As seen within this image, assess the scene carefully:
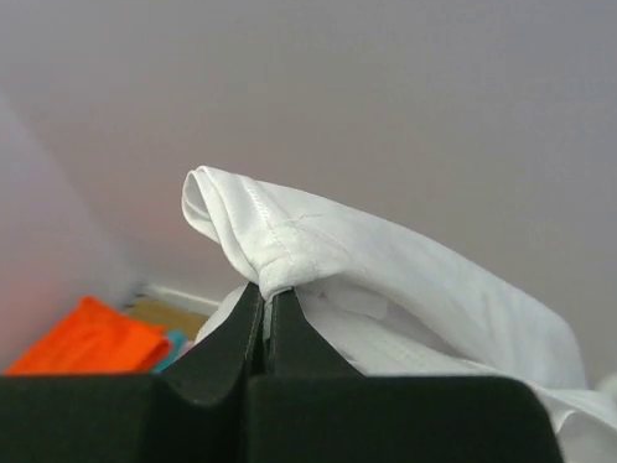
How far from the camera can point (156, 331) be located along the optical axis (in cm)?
74.1

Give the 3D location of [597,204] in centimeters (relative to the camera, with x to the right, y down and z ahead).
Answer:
(23.0, -2.1, 39.2)

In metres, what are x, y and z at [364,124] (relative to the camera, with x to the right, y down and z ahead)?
(0.051, -0.097, 0.442)

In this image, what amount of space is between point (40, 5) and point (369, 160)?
418 millimetres

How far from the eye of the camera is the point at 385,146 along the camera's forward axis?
45.0cm

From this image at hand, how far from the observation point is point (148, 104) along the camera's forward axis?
22.51 inches

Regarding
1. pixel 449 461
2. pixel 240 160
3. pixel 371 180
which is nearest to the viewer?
pixel 449 461

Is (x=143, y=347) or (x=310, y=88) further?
(x=143, y=347)

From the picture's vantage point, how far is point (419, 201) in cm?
48.0

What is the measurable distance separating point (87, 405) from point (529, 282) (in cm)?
51.2

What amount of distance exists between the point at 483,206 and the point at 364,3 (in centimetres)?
20.7

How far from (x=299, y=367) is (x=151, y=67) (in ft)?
1.68

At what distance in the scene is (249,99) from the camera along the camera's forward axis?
488 millimetres

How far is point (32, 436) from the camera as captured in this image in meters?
0.03

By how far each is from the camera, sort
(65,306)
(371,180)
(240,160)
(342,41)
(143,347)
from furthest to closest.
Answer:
(65,306) > (143,347) > (240,160) > (371,180) > (342,41)

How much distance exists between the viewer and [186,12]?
447 mm

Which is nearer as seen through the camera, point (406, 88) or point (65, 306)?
point (406, 88)

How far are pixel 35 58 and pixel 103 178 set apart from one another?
0.21 meters

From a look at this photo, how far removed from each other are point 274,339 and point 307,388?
6.3 cm

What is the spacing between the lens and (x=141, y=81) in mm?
547

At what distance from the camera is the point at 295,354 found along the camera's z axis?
0.287ft

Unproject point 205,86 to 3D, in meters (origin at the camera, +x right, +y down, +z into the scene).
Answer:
(-0.109, -0.153, 0.505)

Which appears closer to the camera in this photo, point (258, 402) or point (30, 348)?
point (258, 402)
